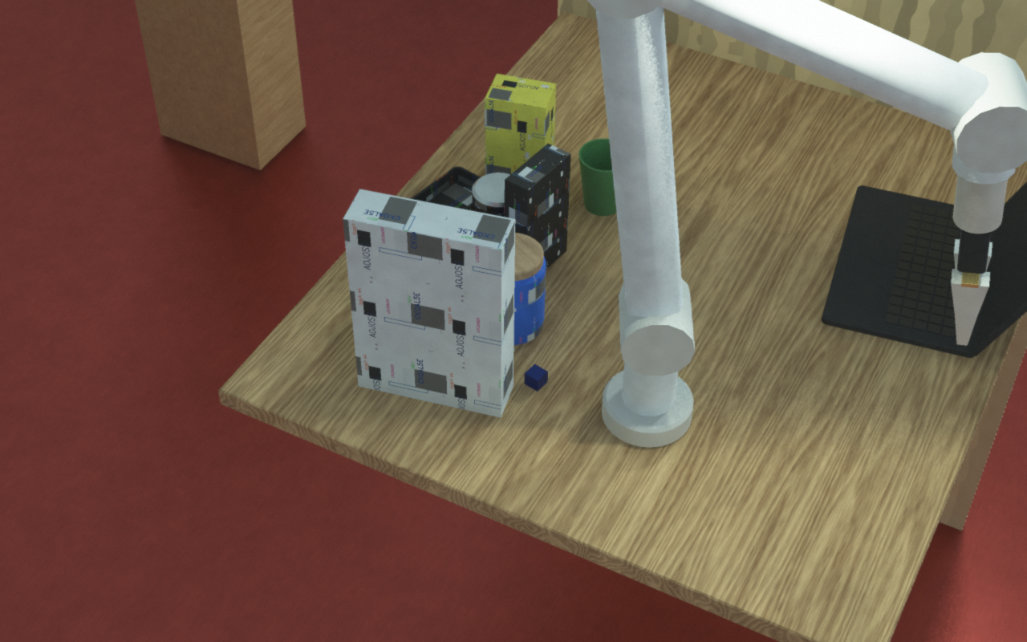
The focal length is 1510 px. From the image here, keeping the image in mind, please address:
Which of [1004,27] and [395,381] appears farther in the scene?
[1004,27]

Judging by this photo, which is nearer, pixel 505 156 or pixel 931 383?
pixel 931 383

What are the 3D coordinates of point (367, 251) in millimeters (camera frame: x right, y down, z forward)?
(-174, -83, 1798)

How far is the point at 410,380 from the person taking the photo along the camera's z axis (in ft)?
6.358

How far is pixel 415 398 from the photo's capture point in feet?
6.428

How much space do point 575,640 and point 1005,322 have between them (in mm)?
1125

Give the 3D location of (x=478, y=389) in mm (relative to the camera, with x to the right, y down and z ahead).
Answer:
(-44, 87, 1912)

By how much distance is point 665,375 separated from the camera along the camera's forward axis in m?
1.821

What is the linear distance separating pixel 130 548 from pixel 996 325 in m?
1.711

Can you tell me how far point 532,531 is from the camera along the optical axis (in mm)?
1832

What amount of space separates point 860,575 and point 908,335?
1.333 ft

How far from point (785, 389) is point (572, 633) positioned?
967 millimetres

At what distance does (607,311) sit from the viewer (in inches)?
81.88

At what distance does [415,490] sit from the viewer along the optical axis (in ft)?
9.886

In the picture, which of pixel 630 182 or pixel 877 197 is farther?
pixel 877 197

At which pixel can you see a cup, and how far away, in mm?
(597,177), 2164 mm

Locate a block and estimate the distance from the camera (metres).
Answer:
(536,377), 1.959 metres

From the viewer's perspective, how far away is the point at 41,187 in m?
3.678

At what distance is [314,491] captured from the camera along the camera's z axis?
3010mm
